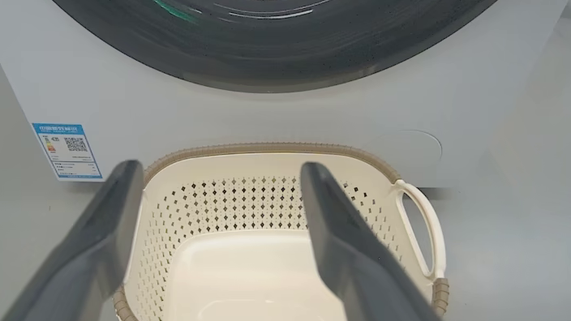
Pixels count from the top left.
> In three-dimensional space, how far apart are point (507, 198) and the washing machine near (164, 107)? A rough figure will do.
0.50 m
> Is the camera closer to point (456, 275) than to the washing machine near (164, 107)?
No
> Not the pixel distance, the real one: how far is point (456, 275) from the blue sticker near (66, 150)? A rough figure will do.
0.52 m
